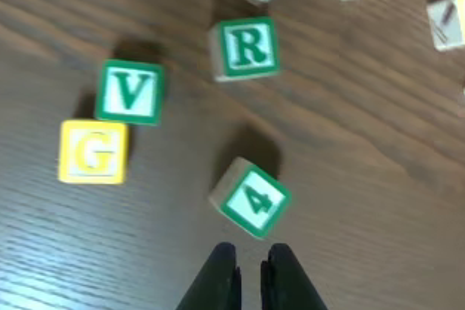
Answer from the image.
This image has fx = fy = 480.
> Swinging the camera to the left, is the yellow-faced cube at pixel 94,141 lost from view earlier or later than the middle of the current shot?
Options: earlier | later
later
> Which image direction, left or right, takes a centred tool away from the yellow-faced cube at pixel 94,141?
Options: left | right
right
